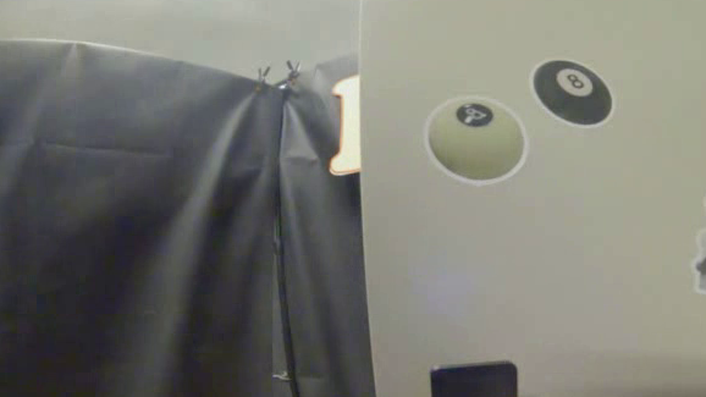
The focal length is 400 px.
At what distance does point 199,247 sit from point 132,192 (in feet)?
0.728

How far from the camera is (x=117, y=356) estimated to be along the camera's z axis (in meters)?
0.665

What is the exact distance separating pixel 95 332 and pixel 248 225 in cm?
47.1

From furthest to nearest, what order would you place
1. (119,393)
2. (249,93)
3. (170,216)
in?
1. (249,93)
2. (170,216)
3. (119,393)

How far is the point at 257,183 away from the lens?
40.71 inches

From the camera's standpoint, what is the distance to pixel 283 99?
1.128 m

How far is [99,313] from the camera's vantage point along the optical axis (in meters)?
0.674

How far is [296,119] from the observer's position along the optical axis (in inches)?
41.34

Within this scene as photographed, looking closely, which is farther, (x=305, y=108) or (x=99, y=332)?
(x=305, y=108)

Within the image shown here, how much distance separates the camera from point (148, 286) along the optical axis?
0.765m

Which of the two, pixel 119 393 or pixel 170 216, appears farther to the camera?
pixel 170 216

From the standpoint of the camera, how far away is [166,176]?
89.1cm

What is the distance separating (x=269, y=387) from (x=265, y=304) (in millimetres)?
232

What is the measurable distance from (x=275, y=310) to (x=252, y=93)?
28.36 inches

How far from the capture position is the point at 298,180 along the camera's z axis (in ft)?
3.204

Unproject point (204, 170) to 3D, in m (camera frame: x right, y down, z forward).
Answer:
(-0.370, -0.098, 0.962)

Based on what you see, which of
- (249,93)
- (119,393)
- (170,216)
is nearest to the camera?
(119,393)

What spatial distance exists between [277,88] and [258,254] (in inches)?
22.31

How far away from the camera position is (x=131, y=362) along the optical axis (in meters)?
0.676

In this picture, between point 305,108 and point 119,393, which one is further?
point 305,108

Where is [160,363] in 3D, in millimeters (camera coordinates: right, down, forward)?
(-423, 352, 708)

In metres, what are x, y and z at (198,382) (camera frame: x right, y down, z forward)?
(-0.373, 0.439, 0.771)

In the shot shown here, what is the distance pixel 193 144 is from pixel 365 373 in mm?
751
